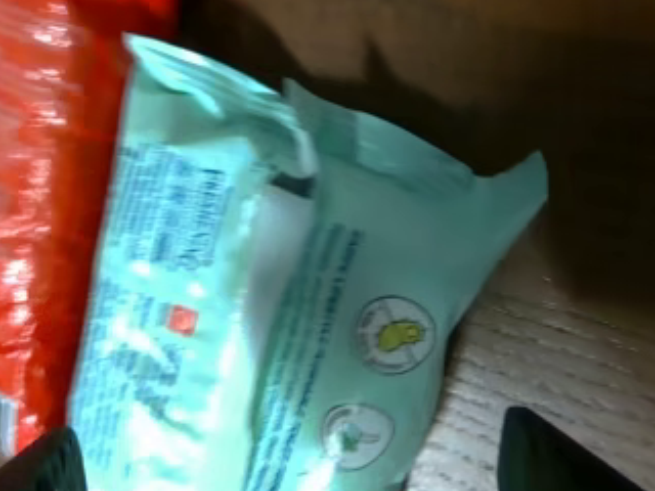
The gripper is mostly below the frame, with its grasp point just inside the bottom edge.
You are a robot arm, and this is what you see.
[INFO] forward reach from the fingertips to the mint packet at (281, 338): 0.9 inches.
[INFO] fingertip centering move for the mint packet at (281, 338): Right 0.0 inches and up 0.3 inches.
